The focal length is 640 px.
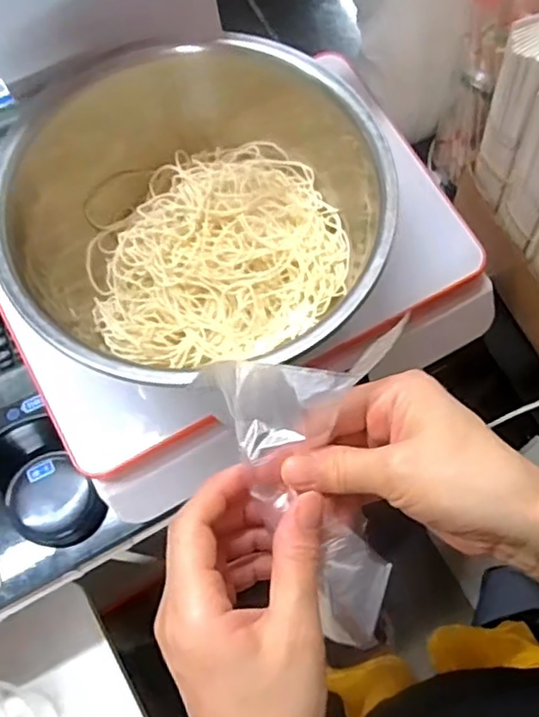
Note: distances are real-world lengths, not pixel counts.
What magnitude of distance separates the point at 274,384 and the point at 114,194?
0.301 m

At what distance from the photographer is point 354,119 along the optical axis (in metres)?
0.438

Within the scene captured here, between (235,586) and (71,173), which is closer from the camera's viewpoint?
(235,586)

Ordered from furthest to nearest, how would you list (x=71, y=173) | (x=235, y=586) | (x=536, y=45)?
(x=71, y=173) → (x=536, y=45) → (x=235, y=586)

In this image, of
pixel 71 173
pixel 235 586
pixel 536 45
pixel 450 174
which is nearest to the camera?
pixel 235 586

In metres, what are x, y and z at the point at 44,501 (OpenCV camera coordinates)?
(-0.180, 0.119, 0.539)

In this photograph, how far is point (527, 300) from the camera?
1.778 ft

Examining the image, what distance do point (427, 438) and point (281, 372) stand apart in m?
0.072

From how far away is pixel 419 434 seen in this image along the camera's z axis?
27.6cm

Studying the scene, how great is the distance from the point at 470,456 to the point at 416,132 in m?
0.449

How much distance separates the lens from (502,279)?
0.569 meters

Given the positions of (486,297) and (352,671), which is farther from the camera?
(352,671)

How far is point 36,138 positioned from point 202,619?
345mm

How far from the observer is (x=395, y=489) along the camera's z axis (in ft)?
0.881

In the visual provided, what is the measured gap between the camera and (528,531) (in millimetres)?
258

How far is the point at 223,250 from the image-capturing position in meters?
0.478

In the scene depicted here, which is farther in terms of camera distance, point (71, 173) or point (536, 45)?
point (71, 173)

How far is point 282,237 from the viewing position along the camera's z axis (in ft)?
1.589

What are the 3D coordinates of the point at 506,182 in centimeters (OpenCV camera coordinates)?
(20.2, -14.8, 52.6)

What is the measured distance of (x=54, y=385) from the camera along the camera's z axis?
499mm

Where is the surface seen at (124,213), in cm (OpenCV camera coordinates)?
(-11.3, -11.4, 53.7)

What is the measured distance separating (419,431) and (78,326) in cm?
32.7

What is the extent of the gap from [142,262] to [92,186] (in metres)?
0.073
